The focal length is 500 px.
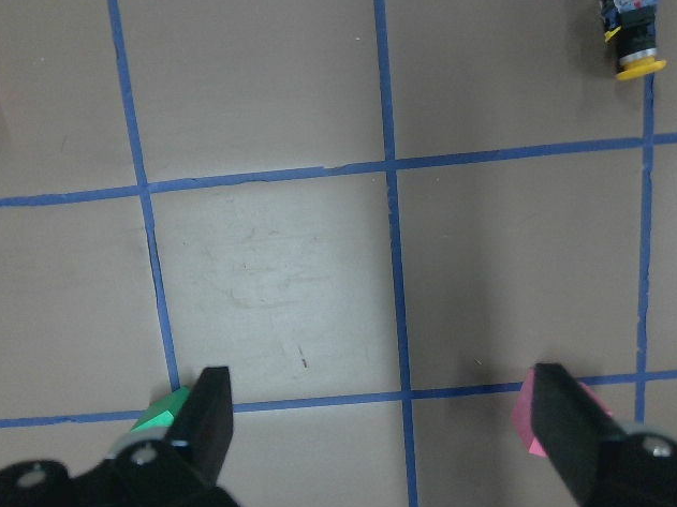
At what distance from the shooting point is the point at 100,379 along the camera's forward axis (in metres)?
0.529

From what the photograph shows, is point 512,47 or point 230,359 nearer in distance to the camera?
point 512,47

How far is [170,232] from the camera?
1.621 feet

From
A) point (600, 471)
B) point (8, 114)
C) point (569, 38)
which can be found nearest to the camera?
point (600, 471)

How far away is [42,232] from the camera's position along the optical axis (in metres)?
0.498

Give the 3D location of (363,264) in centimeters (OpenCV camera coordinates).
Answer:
(2.4, 1.1, 49.4)

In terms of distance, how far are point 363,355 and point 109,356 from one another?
0.860 feet

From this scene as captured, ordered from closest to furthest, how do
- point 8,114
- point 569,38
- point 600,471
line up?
point 600,471 < point 569,38 < point 8,114

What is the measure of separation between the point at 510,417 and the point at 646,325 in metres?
0.165

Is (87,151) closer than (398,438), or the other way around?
(87,151)

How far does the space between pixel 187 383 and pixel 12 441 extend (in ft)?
0.684

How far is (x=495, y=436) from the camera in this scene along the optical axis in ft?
1.729

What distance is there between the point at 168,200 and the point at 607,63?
1.403 feet

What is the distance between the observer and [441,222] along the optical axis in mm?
483

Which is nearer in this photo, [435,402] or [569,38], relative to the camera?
[569,38]

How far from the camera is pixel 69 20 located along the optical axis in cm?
45.7

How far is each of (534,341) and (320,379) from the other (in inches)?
8.73

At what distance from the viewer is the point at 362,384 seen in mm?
520

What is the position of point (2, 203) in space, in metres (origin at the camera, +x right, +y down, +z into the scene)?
(-0.329, -0.049, 0.494)

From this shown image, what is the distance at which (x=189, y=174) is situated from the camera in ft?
1.581

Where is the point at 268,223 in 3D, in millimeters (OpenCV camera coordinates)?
(-68, -29, 489)

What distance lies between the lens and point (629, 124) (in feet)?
1.506

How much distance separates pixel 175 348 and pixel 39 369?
148mm
